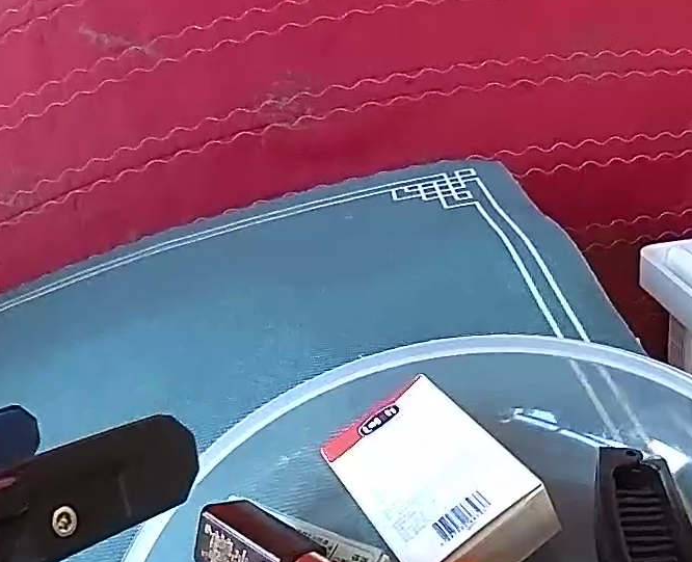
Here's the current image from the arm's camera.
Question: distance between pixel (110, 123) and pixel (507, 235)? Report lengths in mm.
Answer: Taking depth into account, pixel (110, 123) and pixel (507, 235) are 448 mm apart.

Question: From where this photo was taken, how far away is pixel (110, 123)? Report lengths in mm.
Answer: Pixel (110, 123) appears at a camera distance of 639 mm.

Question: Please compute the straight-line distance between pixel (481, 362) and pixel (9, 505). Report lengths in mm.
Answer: The real-world distance between pixel (481, 362) and pixel (9, 505) is approximately 179 mm.

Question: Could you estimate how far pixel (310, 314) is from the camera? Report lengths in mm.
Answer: Pixel (310, 314) sits 385 mm from the camera.

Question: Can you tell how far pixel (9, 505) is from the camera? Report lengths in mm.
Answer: The image puts pixel (9, 505) at a depth of 92 mm.

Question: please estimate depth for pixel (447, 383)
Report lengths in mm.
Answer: The camera is separated from pixel (447, 383) by 238 mm.

